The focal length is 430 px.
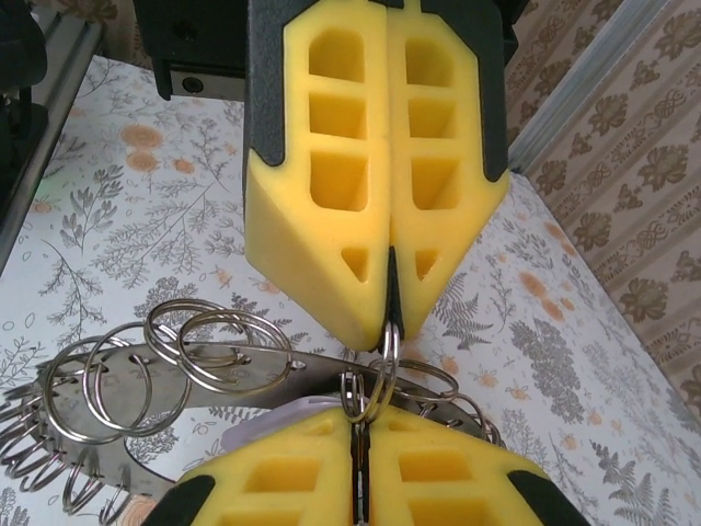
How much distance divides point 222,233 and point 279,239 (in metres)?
0.339

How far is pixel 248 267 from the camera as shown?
38.4 centimetres

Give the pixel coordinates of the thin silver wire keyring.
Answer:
(387,362)

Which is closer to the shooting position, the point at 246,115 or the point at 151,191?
the point at 246,115

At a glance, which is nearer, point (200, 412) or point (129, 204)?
point (200, 412)

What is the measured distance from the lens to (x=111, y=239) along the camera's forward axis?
0.346 meters

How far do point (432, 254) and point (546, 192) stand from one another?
0.817 meters

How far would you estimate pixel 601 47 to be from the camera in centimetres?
69.8

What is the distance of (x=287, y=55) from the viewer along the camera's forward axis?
7.5cm

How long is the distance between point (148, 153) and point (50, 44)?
20.0 cm

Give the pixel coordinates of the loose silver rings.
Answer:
[186, 349]

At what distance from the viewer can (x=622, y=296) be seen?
651mm

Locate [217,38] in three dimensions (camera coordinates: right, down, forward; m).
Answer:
(-0.034, -0.057, 0.107)

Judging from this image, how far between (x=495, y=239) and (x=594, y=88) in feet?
1.227

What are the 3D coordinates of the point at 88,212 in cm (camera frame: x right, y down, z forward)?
(-22.2, -4.2, 35.4)

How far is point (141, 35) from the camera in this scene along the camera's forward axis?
0.104m

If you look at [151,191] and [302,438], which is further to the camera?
[151,191]

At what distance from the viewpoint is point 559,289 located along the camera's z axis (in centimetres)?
58.0

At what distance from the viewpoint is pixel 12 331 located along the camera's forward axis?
0.891ft
